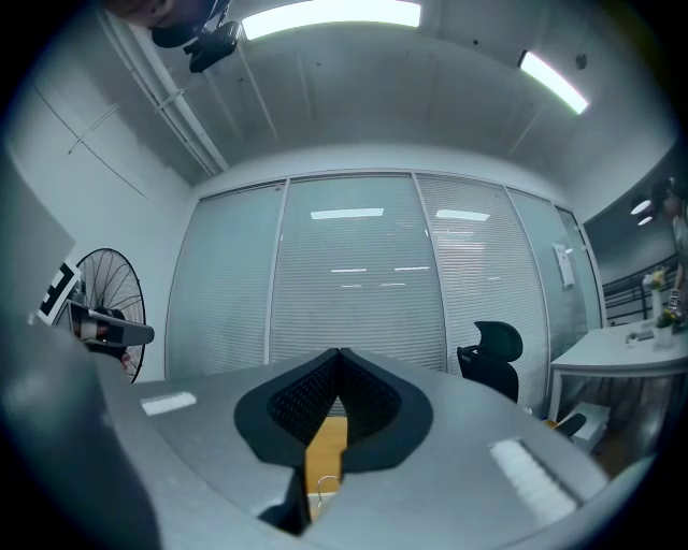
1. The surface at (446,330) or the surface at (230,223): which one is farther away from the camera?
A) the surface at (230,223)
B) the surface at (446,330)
A) the surface at (230,223)
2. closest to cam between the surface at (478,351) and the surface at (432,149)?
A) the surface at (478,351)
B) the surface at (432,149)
A) the surface at (478,351)
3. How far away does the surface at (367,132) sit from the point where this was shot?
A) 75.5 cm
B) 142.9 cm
B) 142.9 cm
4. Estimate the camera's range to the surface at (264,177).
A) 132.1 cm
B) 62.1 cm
A) 132.1 cm
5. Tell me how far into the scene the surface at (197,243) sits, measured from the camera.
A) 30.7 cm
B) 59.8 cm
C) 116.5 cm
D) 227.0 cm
C) 116.5 cm
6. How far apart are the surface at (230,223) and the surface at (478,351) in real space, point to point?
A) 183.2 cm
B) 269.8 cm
A) 183.2 cm
